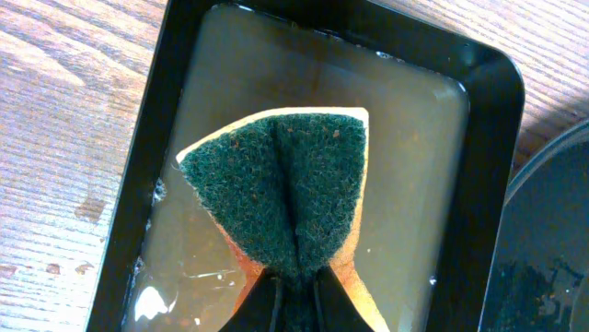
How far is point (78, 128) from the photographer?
0.499 ft

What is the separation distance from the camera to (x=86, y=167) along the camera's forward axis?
153 mm

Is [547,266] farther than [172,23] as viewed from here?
Yes

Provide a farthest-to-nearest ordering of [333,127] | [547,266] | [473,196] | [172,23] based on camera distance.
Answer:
1. [547,266]
2. [473,196]
3. [172,23]
4. [333,127]

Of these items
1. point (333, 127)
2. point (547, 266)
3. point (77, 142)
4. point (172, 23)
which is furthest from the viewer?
point (547, 266)

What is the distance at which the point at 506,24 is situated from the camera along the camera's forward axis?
21.0 centimetres

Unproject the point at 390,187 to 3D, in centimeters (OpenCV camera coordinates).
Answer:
(5.7, 1.3, 18.4)

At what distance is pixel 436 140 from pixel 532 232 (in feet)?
0.33

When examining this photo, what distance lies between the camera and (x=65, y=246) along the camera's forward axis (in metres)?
0.15

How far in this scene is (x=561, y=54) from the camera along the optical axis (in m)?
0.22

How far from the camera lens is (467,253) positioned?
0.17m

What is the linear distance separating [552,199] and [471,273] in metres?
0.10

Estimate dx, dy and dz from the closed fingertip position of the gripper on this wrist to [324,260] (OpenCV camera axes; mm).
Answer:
(8, -9, -16)

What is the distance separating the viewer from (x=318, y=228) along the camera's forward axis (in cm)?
8.0

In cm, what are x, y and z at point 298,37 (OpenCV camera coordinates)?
(0.1, -7.4, 17.1)

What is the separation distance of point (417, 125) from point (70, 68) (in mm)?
197

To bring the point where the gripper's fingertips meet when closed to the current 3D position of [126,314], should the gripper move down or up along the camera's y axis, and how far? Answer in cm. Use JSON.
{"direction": "down", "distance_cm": 4.1}

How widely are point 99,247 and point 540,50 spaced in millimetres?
315

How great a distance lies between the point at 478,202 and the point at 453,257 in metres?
0.04

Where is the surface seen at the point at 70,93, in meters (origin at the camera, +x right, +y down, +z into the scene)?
(-0.116, -0.037, 0.151)

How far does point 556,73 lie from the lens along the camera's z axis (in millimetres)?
220

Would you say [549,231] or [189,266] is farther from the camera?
[549,231]

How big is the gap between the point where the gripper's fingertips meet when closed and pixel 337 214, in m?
0.03

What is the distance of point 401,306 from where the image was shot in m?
0.19

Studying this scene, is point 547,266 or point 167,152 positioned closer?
point 167,152

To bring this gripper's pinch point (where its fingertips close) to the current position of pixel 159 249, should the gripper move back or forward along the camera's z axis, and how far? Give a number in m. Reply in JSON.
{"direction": "forward", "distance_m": 0.060}

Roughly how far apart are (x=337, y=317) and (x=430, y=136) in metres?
0.16
